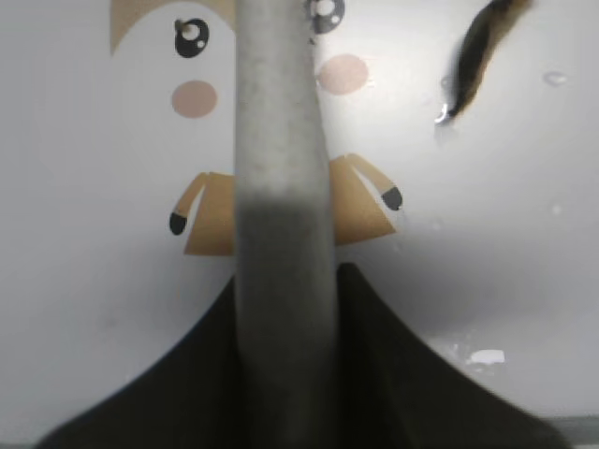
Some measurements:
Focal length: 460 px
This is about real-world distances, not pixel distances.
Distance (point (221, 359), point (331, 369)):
0.024 metres
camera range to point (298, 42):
0.103 metres
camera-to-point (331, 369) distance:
0.090 metres
